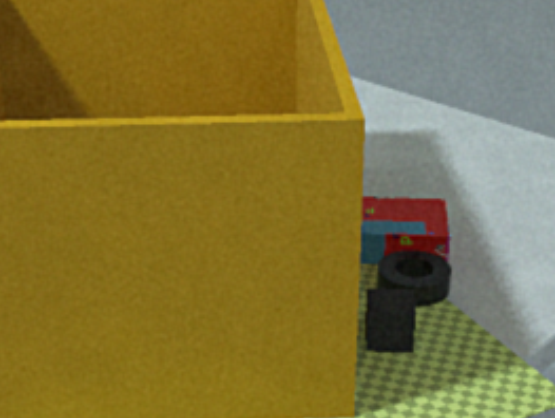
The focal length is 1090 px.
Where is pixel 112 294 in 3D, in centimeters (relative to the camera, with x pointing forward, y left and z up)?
(69.3, 10.4, -5.4)

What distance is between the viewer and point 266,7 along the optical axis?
1.015 meters

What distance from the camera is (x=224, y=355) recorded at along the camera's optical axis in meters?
0.719

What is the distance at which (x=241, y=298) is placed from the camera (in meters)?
0.700

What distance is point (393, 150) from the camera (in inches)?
45.70

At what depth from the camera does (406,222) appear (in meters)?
0.941

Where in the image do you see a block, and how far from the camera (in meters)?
[389,321], 0.806 meters

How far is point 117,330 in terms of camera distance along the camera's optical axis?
27.77 inches

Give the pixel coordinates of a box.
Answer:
(404, 226)

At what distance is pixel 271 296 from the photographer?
70.1 centimetres

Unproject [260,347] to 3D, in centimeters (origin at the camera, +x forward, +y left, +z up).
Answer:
(71.8, 1.1, -9.1)

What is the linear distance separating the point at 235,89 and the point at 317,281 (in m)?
0.392

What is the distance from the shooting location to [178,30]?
102.0 cm
